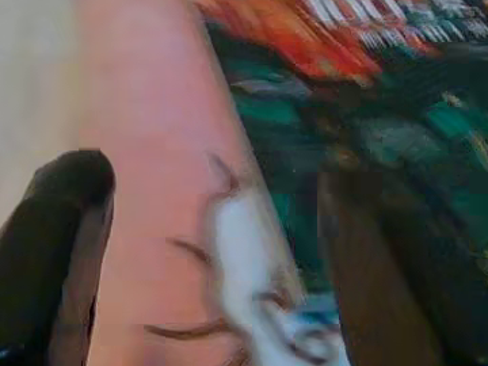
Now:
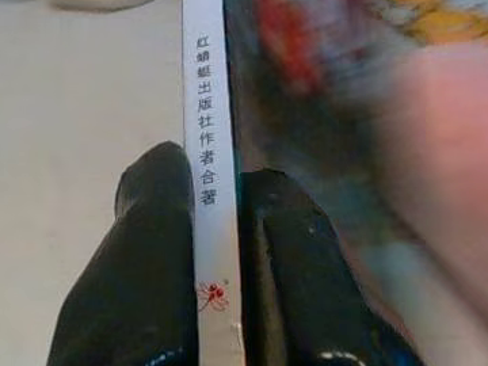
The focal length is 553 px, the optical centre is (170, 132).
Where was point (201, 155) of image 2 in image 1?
moved
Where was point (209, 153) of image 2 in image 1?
moved
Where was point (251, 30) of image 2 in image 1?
moved
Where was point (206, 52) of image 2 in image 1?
moved
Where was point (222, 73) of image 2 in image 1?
moved
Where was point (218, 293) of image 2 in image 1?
moved
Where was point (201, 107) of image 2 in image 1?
moved
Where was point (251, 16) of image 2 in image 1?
moved
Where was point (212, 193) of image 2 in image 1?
moved
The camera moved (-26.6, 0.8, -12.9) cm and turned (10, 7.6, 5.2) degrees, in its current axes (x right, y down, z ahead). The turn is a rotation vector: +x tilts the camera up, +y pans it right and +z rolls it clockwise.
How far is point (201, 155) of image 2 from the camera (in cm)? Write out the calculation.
In image 1: it moved, so can't triangulate
Depth by eye ~ 8.9 cm
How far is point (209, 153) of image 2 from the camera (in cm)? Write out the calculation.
In image 1: it moved, so can't triangulate
Depth by eye ~ 8.9 cm
